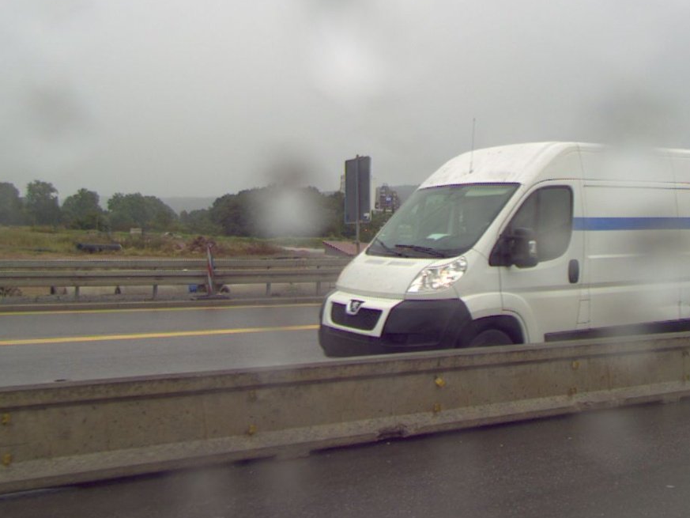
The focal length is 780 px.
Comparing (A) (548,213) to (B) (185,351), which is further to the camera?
(B) (185,351)

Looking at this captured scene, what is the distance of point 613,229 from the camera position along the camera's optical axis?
7.97 meters

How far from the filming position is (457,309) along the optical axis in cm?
727

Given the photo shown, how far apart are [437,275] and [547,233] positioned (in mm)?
1134

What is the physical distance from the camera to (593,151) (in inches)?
313

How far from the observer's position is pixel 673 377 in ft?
24.2

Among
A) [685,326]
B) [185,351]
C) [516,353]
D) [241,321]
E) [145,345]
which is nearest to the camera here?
[516,353]

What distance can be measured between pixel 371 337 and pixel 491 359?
183cm

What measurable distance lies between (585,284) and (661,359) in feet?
3.19

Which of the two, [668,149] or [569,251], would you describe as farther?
[668,149]

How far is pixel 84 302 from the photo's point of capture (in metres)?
15.7

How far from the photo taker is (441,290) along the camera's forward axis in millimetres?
7489

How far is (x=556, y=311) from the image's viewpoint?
765 cm

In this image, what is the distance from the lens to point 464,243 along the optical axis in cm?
762

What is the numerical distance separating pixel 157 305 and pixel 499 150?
9.09 m

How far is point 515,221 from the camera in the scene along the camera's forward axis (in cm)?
754

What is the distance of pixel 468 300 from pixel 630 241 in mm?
2019

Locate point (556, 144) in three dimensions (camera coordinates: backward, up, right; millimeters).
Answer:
(-8246, 1173, 2250)

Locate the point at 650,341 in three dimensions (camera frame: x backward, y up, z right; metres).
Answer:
(-7.27, -0.73, 2.84)

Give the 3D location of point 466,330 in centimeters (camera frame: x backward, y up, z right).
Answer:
(-731, -64, 114)

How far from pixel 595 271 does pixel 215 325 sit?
6.35 m

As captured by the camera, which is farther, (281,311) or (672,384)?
(281,311)

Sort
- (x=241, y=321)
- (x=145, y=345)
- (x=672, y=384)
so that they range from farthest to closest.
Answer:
(x=241, y=321)
(x=145, y=345)
(x=672, y=384)
